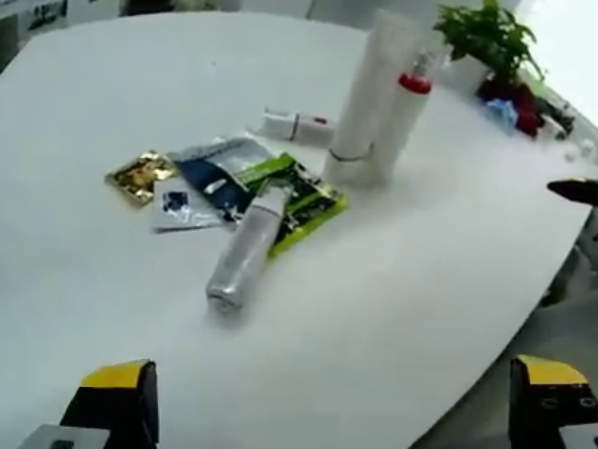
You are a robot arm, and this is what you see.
How far back from the lens is the spot at 90,260 in centimeters? Round it. Leave out the unit.
Answer: 21
Roughly how far is the spot at 203,278 from the spot at 492,331 in the actual scene in centimeters? Round it. Leave out the unit.
Answer: 26
Which is closer: the spot at 341,347, the spot at 344,158?
Answer: spot at 341,347
Please determine how far apart the spot at 126,28 and the spot at 363,83 are. Use centimeters. Round it. Leave out the unit.
Answer: 76
For this image, determine the depth of the spot at 492,331. Use centimeters. Round it. Leave out the unit.
Answer: 24
How much distance lies between the spot at 90,260 and the spot at 344,158, point to point in centimeters? Round it. Leave out the unit.
Answer: 26
